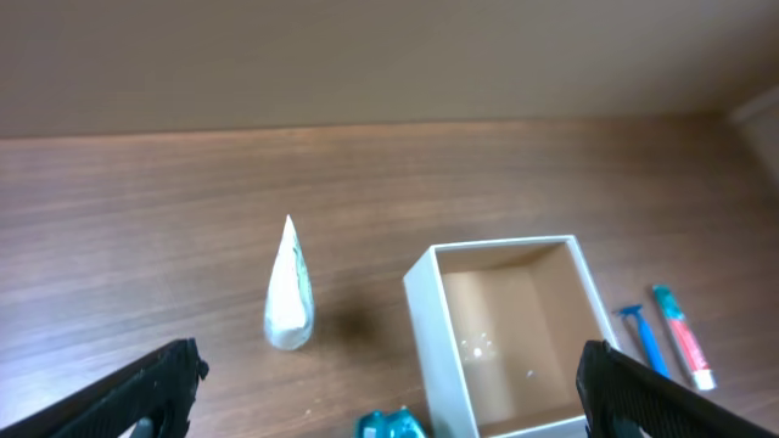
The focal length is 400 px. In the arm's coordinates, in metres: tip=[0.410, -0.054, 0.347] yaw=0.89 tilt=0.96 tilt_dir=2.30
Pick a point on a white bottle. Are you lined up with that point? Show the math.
White bottle: pixel (290, 299)
Going straight down, the gripper lands at: (312, 409)
Offset right in the picture ~ -0.030 m
Offset up in the picture ~ 0.064 m
Picture right, in the arm's axes = (cos(yaw), sin(yaw)) = (cos(0.89), sin(0.89)) = (0.629, 0.777)
Picture up, in the arm's axes = (-sin(yaw), cos(yaw)) = (-0.777, 0.629)
Move = offset right * picture right + offset up * picture up = -0.030 * (0.629, 0.777) + 0.064 * (-0.777, 0.629) = (-0.069, 0.017) m
Target = tip + move = (0.410, -0.054) + (-0.069, 0.017) = (0.341, -0.037) m
Length of the move = sqrt((-0.069)**2 + 0.017**2) = 0.071 m
Lined up (within 0.02 m)? 0.071 >= 0.02, so no
